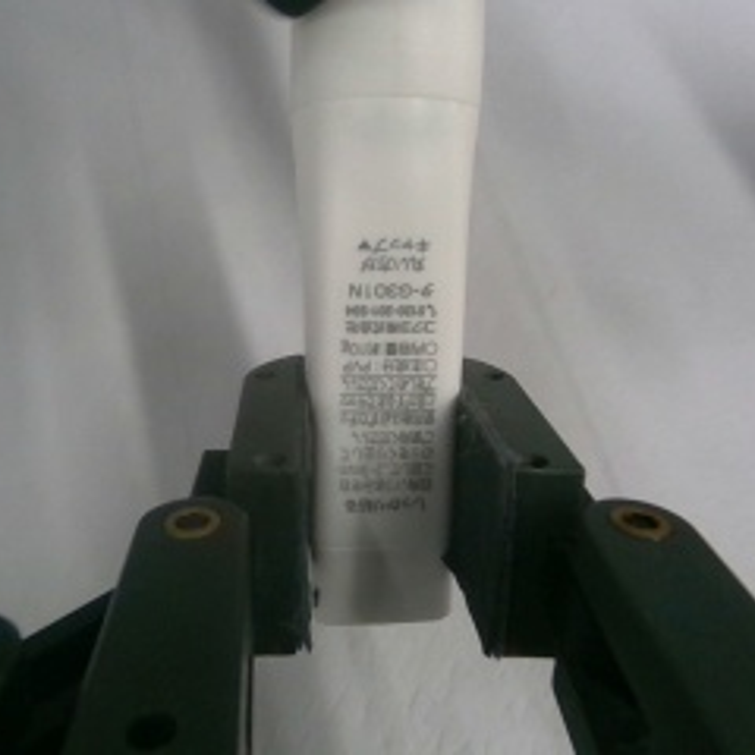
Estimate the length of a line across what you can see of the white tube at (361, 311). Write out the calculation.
True span ≈ 2.0 cm
Edge pixels: (306, 311), (460, 311)
Apparent span = 460 − 306 = 154 px
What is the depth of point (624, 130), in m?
0.213
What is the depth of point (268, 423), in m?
0.083
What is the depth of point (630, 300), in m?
0.181
